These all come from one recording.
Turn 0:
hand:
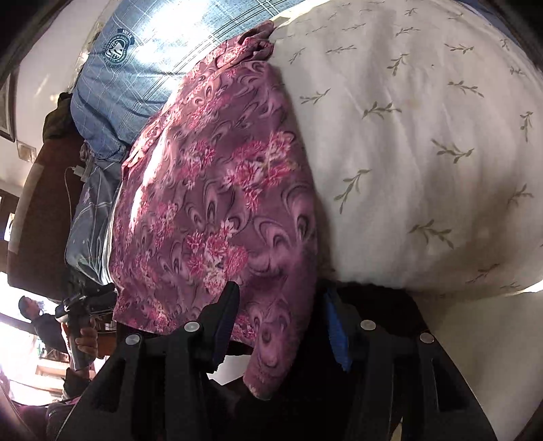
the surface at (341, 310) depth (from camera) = 9 cm
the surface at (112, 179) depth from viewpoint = 62 cm
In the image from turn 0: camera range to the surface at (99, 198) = 58 cm
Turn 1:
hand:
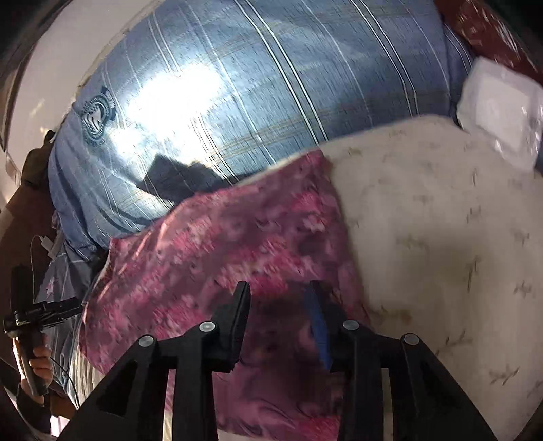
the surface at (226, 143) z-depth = 30 cm
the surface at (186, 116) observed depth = 28 cm
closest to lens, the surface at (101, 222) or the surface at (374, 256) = the surface at (374, 256)
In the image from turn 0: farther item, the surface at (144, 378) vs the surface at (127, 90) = the surface at (127, 90)
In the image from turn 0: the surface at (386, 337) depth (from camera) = 7 cm
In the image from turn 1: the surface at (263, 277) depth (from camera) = 15 cm
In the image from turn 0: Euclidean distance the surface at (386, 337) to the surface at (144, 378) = 9 cm
